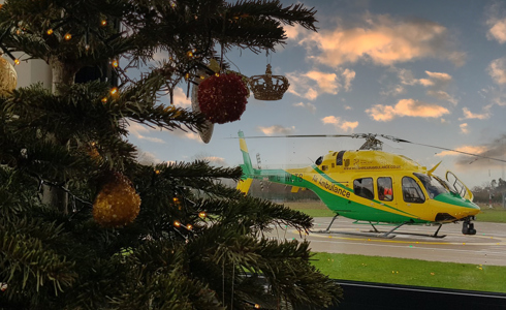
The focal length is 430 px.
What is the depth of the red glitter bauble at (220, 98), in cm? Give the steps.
Opposite edges: (223, 73), (223, 123)
Physical size ≈ 6.8 cm
Size in the image = 123 - 73 = 50 px
Distance = focal length · physical size / size in the image = 430 · 6.8 / 50 = 58.5 cm
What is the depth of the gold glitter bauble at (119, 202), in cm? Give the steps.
Opposite edges: (116, 171), (116, 227)
Physical size ≈ 6.9 cm
Size in the image = 227 - 171 = 56 px
Distance = focal length · physical size / size in the image = 430 · 6.9 / 56 = 53.0 cm
